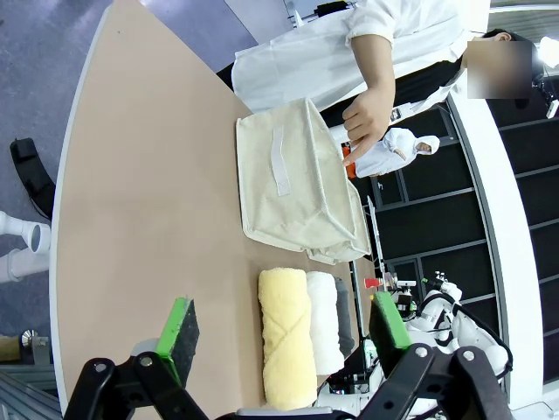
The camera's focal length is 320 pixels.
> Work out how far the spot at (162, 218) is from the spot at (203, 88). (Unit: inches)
Straight line: 9.8 inches.
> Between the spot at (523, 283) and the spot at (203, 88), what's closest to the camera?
Closer: the spot at (203, 88)
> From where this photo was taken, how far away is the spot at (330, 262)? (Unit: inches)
Around 37.7 inches.
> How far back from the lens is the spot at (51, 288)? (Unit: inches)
Roughly 7.5 inches.
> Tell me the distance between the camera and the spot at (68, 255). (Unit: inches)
That's 8.2 inches.
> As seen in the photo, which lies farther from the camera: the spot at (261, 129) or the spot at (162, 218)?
It would be the spot at (261, 129).
